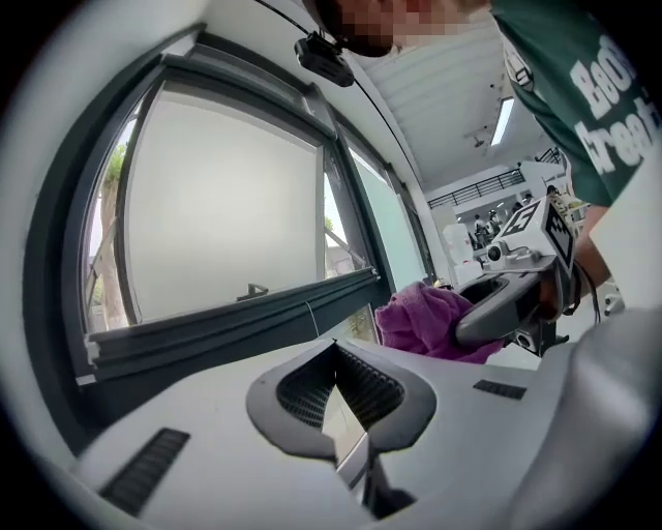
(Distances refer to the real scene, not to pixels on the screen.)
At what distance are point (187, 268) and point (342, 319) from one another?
443mm

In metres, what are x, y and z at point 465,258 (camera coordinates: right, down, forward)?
(1.561, -0.067, 1.500)

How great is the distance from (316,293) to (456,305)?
306mm

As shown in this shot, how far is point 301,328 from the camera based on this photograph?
0.325 meters

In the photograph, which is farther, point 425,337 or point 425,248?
point 425,248

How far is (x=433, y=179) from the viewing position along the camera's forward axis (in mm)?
3338

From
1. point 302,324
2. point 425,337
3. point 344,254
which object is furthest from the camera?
point 344,254

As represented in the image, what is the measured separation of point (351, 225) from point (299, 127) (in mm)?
510

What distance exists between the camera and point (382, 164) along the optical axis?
7.323 feet

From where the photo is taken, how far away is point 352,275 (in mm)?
532

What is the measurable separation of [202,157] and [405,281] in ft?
5.785

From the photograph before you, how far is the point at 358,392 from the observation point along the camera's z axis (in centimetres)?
7.7

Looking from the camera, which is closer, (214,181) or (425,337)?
(425,337)

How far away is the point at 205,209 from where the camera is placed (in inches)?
14.43

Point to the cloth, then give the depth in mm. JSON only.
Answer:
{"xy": [426, 321], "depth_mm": 100}

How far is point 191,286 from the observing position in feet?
1.013

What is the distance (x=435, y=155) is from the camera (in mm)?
2430

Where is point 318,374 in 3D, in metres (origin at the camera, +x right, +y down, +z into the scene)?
(-0.008, 0.065, 0.081)
